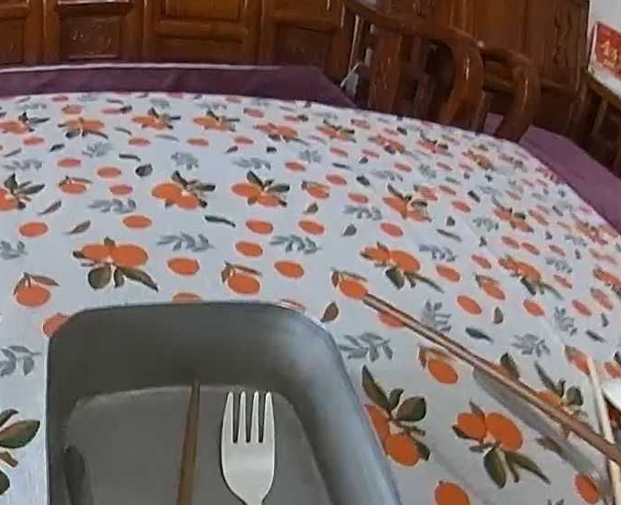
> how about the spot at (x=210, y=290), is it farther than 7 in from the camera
Yep.
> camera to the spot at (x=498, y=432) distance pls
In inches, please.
12.0
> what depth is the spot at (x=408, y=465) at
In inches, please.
10.5
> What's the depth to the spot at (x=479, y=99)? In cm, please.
89.9
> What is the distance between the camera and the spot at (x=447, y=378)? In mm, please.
333
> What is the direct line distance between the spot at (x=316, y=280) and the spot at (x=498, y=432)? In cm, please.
15.5
